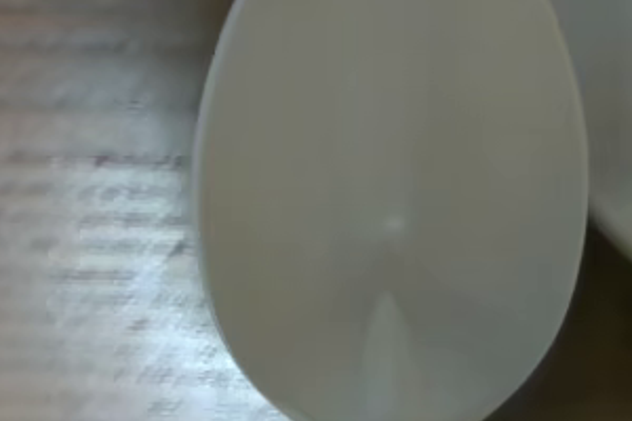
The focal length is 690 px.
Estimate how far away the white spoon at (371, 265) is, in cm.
8.1
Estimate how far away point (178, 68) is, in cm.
7.1
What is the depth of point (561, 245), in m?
0.078
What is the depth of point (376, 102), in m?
0.070
